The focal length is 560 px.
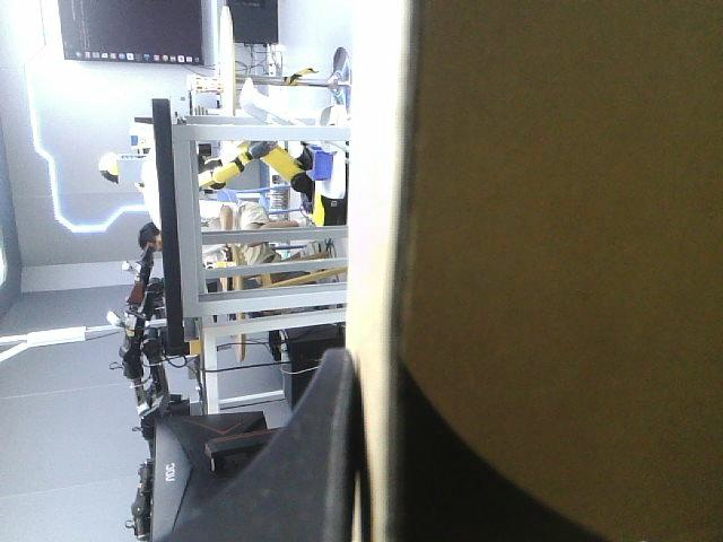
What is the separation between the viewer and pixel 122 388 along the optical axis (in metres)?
3.341

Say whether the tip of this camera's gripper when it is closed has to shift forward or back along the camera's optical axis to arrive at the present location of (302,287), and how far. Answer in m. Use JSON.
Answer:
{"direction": "forward", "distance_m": 1.746}

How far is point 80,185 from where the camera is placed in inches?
184.34

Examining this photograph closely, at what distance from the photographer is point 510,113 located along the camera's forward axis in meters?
0.077

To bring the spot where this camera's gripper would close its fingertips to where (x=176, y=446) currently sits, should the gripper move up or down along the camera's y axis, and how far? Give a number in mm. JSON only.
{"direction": "down", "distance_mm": 591}

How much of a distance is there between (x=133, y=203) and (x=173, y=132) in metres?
3.661

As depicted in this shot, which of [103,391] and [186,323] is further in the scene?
[103,391]

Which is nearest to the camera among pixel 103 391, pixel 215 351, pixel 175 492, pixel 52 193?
pixel 175 492

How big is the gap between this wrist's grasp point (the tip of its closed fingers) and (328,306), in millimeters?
1998

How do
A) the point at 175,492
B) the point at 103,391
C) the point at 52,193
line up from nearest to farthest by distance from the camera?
1. the point at 175,492
2. the point at 103,391
3. the point at 52,193

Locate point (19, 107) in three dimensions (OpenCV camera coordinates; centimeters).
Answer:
(-263.1, -106.0, 440.7)

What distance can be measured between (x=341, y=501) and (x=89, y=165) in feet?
16.827

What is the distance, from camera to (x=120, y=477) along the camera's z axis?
2727 millimetres

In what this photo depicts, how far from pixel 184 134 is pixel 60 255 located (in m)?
3.949

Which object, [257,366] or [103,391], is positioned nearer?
[257,366]

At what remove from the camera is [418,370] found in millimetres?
85

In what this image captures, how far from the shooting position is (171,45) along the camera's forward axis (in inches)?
179.83

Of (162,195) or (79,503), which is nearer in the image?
(162,195)

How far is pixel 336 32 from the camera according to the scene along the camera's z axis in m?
3.338

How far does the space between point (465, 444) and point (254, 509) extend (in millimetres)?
31

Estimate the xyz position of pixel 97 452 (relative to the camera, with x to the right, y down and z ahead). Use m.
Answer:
(-1.321, 1.067, 2.878)

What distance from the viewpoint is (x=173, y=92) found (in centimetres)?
464.7

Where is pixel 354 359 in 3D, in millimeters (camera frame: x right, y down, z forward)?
(-1, 23, 112)

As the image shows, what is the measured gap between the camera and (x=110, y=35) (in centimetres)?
444.1

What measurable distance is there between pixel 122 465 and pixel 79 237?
2676 millimetres

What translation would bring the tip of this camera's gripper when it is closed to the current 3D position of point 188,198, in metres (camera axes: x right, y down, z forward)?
(-0.488, -0.162, 1.492)

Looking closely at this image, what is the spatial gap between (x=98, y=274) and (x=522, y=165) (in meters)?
5.310
